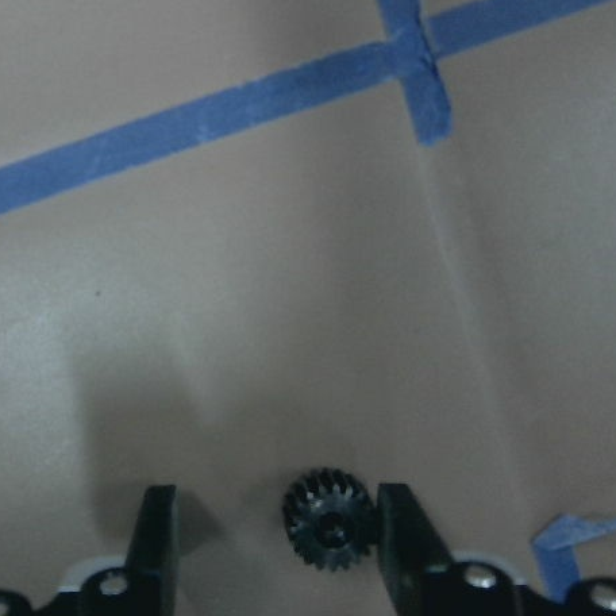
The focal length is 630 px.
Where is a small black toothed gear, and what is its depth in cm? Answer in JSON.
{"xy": [327, 504], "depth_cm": 14.9}
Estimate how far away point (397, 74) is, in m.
0.146
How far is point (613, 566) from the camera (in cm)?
16.4
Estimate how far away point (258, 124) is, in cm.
14.6
